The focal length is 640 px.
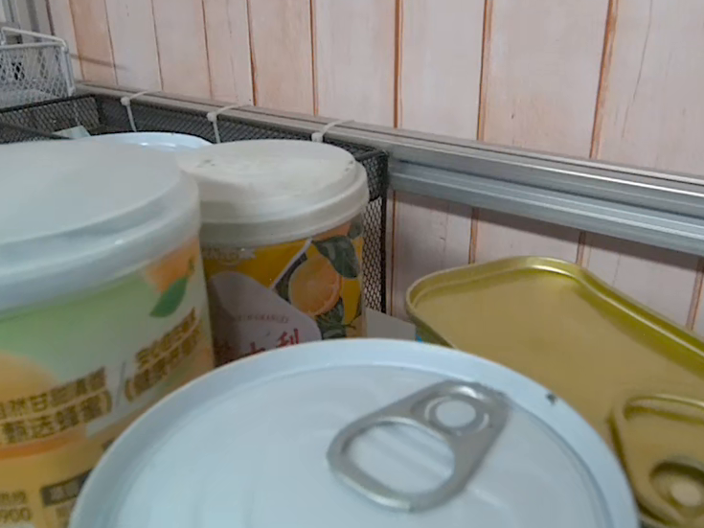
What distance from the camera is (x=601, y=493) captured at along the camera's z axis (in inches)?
3.41

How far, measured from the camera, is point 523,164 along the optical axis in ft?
1.188

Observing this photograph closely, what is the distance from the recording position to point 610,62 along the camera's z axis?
0.351 metres

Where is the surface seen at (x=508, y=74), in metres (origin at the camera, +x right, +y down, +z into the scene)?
(0.095, -0.109, 0.389)

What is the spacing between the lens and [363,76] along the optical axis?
45.5cm

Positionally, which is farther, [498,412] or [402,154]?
[402,154]

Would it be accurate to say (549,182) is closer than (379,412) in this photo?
No

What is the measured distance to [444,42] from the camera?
0.409m

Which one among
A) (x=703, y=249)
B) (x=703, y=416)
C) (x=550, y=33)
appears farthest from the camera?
(x=550, y=33)

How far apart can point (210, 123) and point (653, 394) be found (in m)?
0.428

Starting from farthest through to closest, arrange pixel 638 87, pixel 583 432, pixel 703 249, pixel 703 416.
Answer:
pixel 638 87, pixel 703 249, pixel 703 416, pixel 583 432

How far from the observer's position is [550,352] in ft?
0.470

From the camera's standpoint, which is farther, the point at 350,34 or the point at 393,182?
the point at 350,34

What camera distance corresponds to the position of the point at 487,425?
10.2 centimetres

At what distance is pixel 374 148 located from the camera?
410 mm

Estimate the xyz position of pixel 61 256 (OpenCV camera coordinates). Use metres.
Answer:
(-0.047, -0.001, 0.106)

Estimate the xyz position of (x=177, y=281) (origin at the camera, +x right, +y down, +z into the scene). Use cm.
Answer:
(-3.3, 0.3, 12.5)

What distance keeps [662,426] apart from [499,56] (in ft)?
1.017

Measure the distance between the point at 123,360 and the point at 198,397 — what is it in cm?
1.7

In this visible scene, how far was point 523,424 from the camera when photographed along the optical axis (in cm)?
10.2

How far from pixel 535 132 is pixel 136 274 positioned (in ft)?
1.054

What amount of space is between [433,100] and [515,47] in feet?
0.217

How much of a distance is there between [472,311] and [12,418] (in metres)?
0.102
